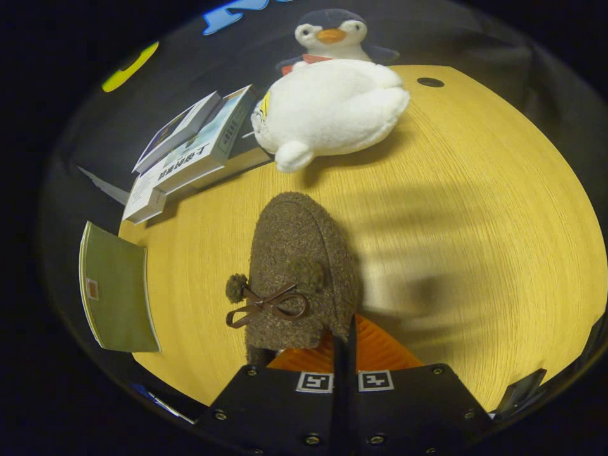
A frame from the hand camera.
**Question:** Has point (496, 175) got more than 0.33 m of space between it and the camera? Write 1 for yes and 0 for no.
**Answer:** 0

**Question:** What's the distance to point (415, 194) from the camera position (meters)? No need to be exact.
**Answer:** 0.20 m

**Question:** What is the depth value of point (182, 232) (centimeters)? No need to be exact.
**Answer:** 33 cm

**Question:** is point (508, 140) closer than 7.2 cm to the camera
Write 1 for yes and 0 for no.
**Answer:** 0

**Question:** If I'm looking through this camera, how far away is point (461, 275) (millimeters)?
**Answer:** 153 mm

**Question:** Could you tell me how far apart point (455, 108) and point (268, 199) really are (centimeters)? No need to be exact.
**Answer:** 34 cm

